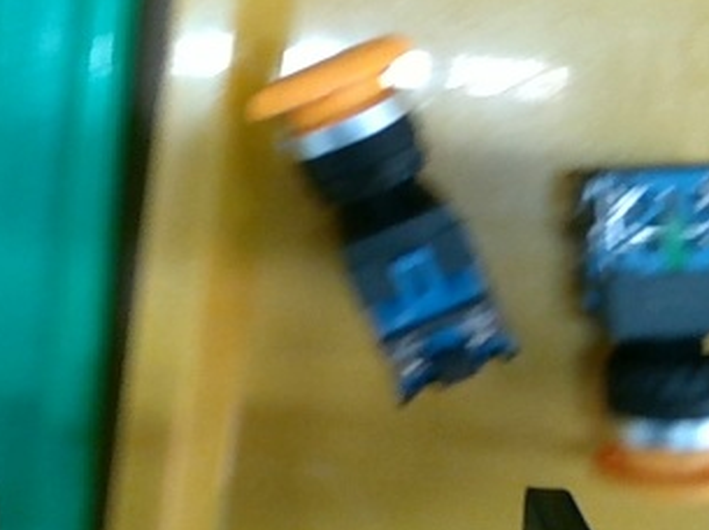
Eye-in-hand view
- How far from pixel x=682, y=512 is pixel x=91, y=303 in centimeters?
- Around 16.5 centimeters, point to point.
- Estimate the distance from the camera to pixel x=603, y=26. (in centimeters)
- 22.7 centimeters from the camera.
- Pixel x=682, y=512 or pixel x=352, y=59: which one is nearer the camera?
- That would be pixel x=352, y=59.
- In this picture, how far from the camera is pixel x=91, y=303 in centimeters?
- 21.6 centimeters.
- Checking: how far is pixel x=63, y=263 from my camera right now in centimeters?
- Its depth is about 22.4 centimeters.
- Is pixel x=366, y=510 more in the foreground than pixel x=610, y=233?
- no
- need distance pixel x=352, y=59 to pixel x=63, y=263
(in centimeters)
- Somewhere around 9.0 centimeters.
- how far apart pixel x=603, y=26 and pixel x=610, y=233
(in centimeters)
- Just about 5.5 centimeters.
